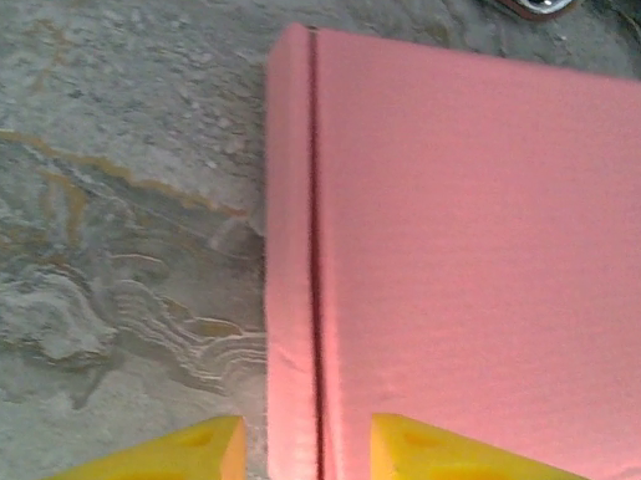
Give the 3D distance separating the spot at pixel <314, 374> and the spot at pixel <218, 82>.
A. 134 mm
B. 62 mm
C. 91 mm
C
Is the spot at pixel <554, 200> less than 70 mm out from the lens?
A. Yes
B. No
B
Between the spot at pixel <576, 189> and the spot at pixel <314, 374>, what's closest to the camera?
A. the spot at pixel <314, 374>
B. the spot at pixel <576, 189>
A
Depth check: is the spot at pixel <31, 116> in front of the spot at pixel <218, 82> from the camera's point of view?
A. Yes
B. No
A
Give an estimate of the distance between the spot at pixel <70, 213> and the spot at pixel <576, 189>.
A. 100 mm
B. 160 mm
C. 63 mm
B
i need the depth for the spot at pixel <213, 1>
A. 209 mm
B. 295 mm
C. 149 mm
C
